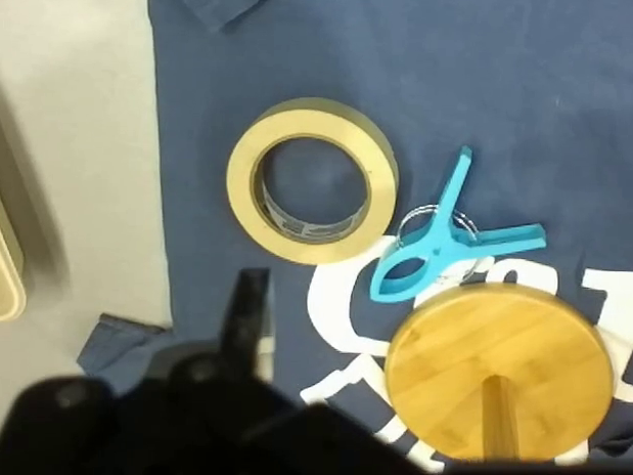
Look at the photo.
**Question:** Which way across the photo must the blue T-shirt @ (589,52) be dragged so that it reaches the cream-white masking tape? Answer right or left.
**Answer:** left

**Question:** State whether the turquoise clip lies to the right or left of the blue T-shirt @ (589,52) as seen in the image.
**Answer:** left

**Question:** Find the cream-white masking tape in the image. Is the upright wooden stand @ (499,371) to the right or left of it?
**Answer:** right

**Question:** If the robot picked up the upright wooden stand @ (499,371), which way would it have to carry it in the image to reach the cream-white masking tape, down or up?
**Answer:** up

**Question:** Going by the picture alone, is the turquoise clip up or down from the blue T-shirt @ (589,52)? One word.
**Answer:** down

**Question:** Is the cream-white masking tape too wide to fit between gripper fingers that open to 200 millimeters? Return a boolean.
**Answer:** false

